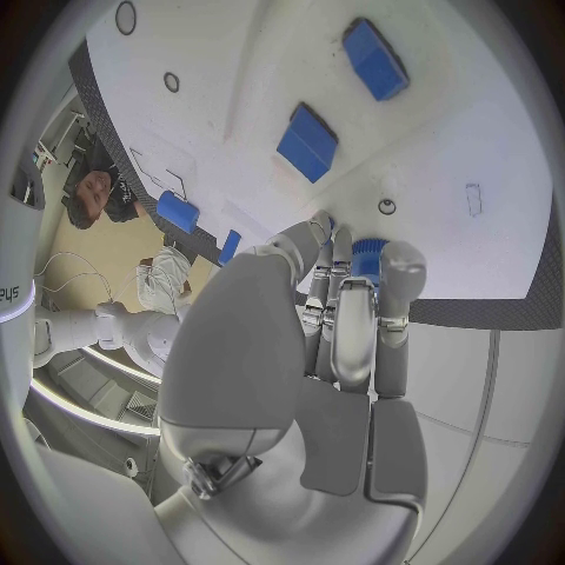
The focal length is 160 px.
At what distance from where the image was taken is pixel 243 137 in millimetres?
80

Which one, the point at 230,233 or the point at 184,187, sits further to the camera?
the point at 230,233

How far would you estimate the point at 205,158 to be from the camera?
106 millimetres

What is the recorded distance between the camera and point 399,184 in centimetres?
6.6

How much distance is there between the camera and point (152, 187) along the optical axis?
195 mm

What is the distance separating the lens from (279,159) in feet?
0.28

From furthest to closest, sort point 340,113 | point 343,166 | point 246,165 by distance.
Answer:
point 246,165 → point 343,166 → point 340,113

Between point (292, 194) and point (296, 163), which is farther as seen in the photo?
point (292, 194)

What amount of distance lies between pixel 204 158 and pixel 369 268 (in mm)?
154

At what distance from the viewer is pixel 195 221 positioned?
0.22 metres

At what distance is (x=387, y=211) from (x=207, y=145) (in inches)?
5.02

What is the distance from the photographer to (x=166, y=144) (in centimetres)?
9.8

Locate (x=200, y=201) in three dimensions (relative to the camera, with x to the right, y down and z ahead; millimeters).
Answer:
(-108, -84, 178)

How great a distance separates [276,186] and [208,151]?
5.8cm

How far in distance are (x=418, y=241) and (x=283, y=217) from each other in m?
0.11

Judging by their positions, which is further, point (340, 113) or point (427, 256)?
point (427, 256)

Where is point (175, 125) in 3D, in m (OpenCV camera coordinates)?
(-0.081, -0.094, 0.080)

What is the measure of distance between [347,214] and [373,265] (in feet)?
0.13

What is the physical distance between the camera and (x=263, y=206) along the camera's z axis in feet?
0.45

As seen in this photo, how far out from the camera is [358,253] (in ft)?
0.39

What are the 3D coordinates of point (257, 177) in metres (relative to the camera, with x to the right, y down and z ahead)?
(-0.021, -0.063, 0.107)

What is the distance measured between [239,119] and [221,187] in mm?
75

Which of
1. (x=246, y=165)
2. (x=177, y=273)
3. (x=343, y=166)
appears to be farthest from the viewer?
(x=177, y=273)
